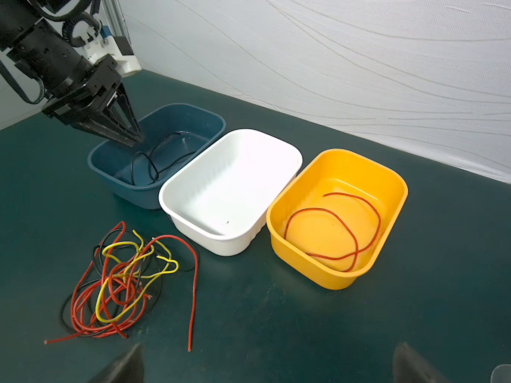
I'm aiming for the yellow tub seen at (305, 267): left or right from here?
Easy: right.
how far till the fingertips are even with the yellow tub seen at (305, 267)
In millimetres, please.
Around 221 mm to go.
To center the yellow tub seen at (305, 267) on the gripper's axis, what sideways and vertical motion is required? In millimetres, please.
It's 55 mm right and 131 mm down in the gripper's frame.
